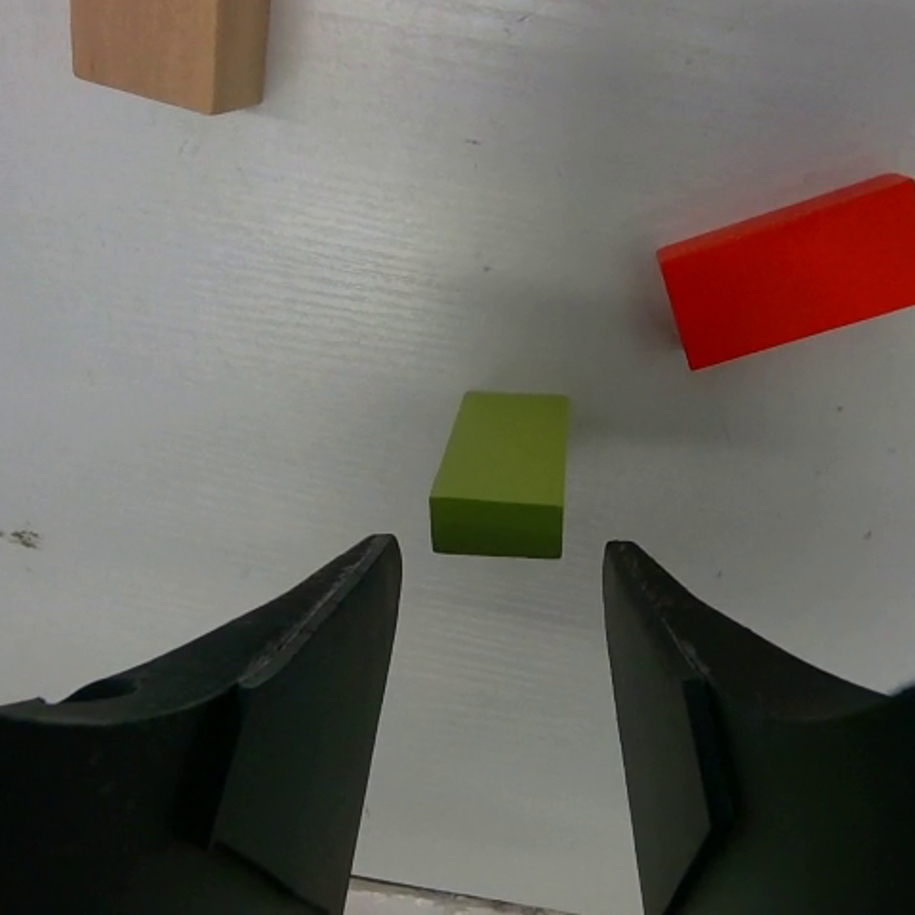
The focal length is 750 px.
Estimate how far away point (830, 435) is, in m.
0.179
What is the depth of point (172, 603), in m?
0.220
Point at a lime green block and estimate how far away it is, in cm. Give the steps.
Location: (500, 485)
Edge pixels: (439, 471), (564, 478)
Apparent size = sqrt((564 - 439)^2 + (478 - 471)^2) = 125 px
Actual size ≈ 2.4 cm
Distance from the camera = focal length * actual size / apparent size = 750 * 2.4 / 125 = 14.4 cm
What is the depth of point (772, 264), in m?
0.147
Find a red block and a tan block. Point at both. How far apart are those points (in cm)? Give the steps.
Red block: pixel (830, 262), depth ≈ 14.6 cm
Tan block: pixel (178, 52), depth ≈ 12.5 cm
Offset across the image ≈ 12.3 cm
Depth offset = 14.6 - 12.5 = 2.1 cm
Total distance = sqrt(offset across the image^2 + depth offset^2) = sqrt(12.3^2 + 2.1^2) = 12.5 cm
